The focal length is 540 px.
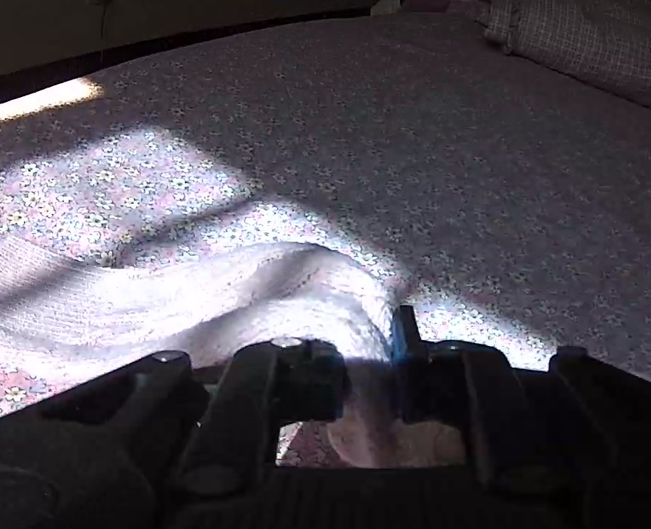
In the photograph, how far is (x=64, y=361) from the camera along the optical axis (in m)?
0.229

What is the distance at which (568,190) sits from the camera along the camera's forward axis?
0.467 meters

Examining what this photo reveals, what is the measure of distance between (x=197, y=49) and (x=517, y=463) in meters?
0.580

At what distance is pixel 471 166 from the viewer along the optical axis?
1.523 feet

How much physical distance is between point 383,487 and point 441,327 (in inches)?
9.63

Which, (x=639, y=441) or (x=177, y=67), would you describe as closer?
(x=639, y=441)

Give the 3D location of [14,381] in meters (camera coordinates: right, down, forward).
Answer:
(-0.140, 0.056, 0.212)

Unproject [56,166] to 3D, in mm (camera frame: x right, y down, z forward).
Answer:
(-190, -63, 343)

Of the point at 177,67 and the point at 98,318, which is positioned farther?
the point at 177,67

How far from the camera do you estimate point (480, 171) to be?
45.8cm

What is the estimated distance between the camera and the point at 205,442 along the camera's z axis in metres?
0.073

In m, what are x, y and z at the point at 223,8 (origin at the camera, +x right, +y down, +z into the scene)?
(-0.377, -0.894, 1.750)

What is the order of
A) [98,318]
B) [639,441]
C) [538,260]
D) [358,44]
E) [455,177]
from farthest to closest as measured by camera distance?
[358,44] → [455,177] → [538,260] → [98,318] → [639,441]

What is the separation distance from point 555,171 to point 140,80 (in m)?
0.413

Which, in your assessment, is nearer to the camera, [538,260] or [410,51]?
[538,260]

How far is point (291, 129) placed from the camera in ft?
1.480

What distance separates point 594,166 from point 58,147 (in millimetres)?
516

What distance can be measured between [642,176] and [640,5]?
0.733m

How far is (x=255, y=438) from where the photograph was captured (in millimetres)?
73

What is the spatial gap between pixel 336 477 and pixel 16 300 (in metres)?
0.242

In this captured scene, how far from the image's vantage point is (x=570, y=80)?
2.630 ft

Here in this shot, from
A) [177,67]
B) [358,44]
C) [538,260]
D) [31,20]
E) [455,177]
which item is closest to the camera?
[538,260]

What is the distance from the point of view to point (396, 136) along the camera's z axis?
1.582 feet
